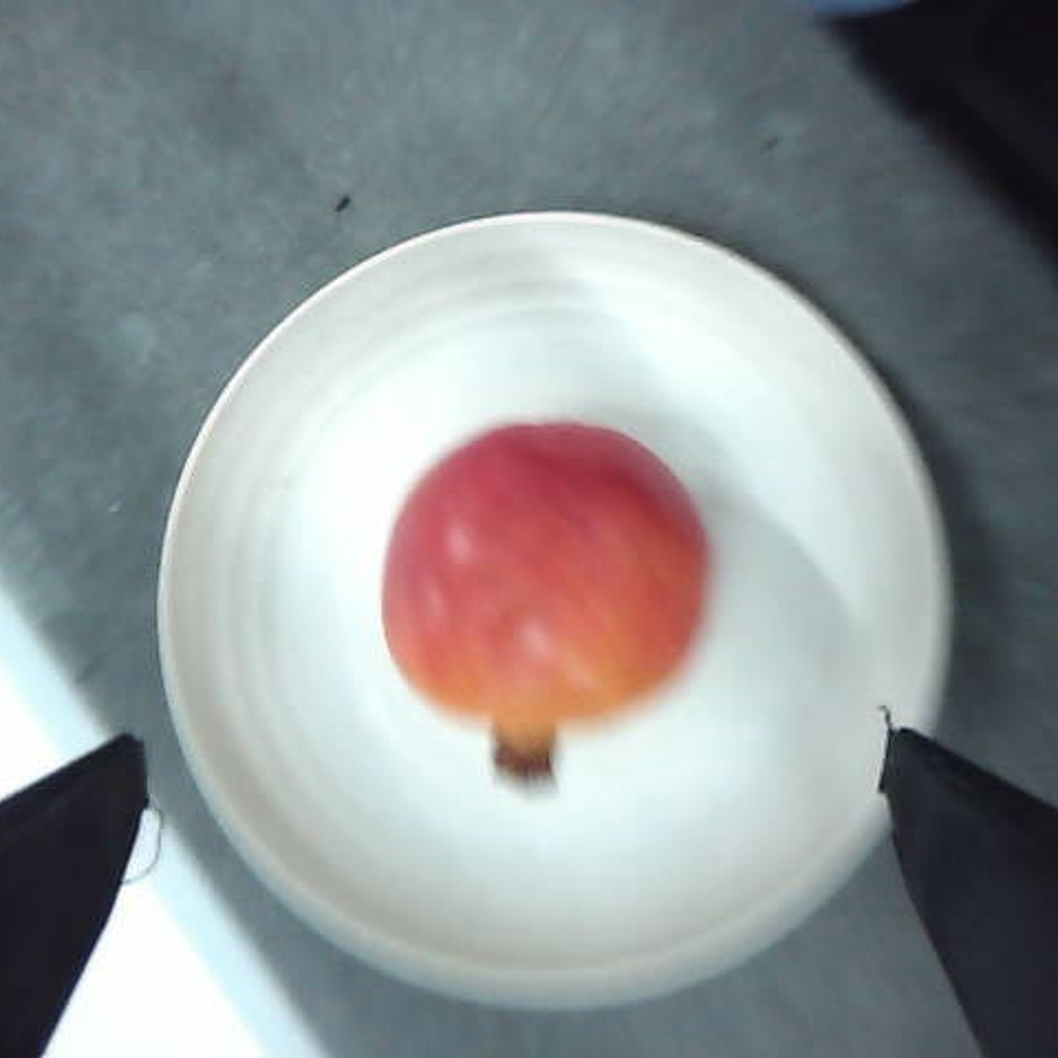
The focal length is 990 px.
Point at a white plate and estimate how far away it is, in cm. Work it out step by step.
Pixel: (708, 816)
Edges: (159, 609), (948, 609)
Size in pixels = 948 - 159 = 789 px
True size ~ 20.2 cm
Distance from the camera = focal length * true size / size in pixels = 990 * 20.2 / 789 = 25.3 cm
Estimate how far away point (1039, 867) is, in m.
0.083
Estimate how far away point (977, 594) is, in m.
0.261
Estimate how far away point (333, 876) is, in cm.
26.4
